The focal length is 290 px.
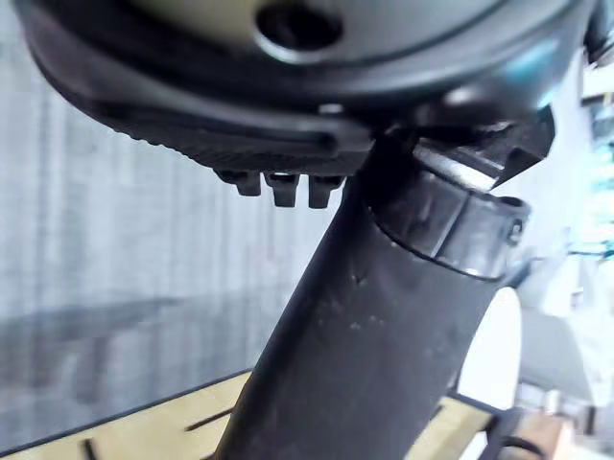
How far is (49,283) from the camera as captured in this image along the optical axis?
49.6 cm

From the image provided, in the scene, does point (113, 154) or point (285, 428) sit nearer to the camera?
point (285, 428)

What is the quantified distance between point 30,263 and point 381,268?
2.151 ft

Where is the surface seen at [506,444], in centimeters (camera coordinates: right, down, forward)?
(28.0, 29.7, 42.8)

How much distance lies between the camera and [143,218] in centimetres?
58.6

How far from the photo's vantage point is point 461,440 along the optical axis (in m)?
0.462

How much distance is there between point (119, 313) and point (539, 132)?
27.10 inches

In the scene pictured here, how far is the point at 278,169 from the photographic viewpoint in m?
0.083

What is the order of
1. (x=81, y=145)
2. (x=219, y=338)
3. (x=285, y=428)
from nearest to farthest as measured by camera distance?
(x=285, y=428), (x=81, y=145), (x=219, y=338)

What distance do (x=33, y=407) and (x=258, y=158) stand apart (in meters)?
0.702

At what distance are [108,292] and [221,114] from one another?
2.124ft

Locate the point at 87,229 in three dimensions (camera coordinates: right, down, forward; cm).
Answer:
(-42.6, -3.1, 52.8)

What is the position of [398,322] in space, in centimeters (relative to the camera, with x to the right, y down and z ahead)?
(1.4, 1.4, 5.2)

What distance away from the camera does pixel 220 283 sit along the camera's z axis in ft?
2.307

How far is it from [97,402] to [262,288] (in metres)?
0.402

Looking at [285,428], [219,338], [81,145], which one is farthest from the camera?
[219,338]

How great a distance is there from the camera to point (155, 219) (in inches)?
23.64

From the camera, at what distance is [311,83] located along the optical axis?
0.044 m

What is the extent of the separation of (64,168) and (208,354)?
1.562 ft

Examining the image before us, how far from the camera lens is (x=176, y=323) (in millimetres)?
639

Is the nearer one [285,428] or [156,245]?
[285,428]

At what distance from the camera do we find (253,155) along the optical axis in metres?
0.068

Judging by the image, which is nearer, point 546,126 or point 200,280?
point 546,126
